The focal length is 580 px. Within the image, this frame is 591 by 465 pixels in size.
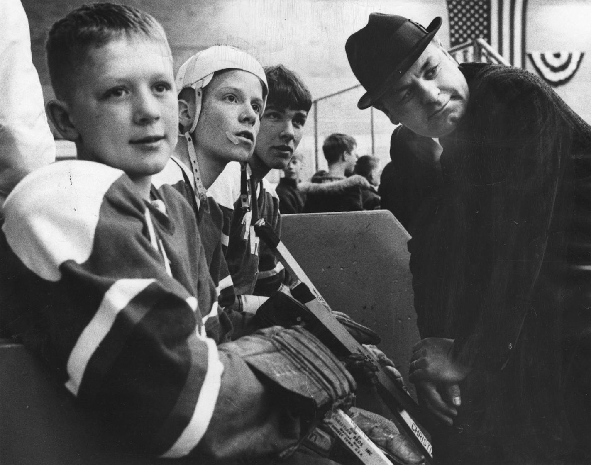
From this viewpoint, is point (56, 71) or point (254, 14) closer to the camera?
point (56, 71)

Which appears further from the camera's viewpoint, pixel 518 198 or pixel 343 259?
pixel 343 259

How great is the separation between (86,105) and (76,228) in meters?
0.23

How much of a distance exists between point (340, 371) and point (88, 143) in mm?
515

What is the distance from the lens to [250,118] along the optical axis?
1.31m

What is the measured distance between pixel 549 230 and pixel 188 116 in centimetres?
89

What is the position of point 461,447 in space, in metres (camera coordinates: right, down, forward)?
(0.42, 0.54, 1.46)

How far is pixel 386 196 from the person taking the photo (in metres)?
2.02

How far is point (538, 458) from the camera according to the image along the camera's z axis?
1.49m

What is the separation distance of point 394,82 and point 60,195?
35.5 inches

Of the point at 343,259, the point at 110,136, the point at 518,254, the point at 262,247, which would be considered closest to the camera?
the point at 110,136

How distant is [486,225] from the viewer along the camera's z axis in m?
1.42

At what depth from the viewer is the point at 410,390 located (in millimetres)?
2051

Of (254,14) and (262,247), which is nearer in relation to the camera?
(254,14)

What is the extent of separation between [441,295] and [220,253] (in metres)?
0.73

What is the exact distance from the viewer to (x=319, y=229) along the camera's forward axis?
204cm

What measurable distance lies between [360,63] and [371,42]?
6cm

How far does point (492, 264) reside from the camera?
137 cm

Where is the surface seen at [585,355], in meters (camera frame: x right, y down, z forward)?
(0.72, 0.31, 1.44)

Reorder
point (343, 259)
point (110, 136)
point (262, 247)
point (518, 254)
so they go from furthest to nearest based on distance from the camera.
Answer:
1. point (343, 259)
2. point (262, 247)
3. point (518, 254)
4. point (110, 136)

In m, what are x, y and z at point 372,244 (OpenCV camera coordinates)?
(0.27, 0.04, 2.05)

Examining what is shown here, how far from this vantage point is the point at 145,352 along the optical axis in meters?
0.71

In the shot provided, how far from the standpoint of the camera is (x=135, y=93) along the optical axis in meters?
0.84
